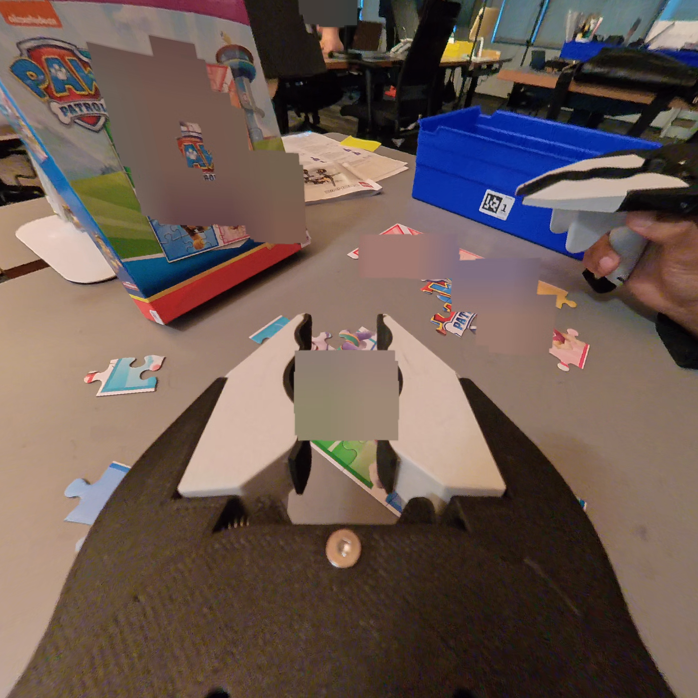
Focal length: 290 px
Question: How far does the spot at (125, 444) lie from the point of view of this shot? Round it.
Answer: 19 cm

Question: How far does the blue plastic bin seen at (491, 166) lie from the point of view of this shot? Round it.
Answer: 38 cm

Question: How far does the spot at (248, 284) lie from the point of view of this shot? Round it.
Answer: 30 cm

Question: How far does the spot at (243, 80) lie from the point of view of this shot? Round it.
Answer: 24 cm

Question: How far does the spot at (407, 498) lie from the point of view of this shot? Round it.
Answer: 8 cm

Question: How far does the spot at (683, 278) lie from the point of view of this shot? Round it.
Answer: 25 cm

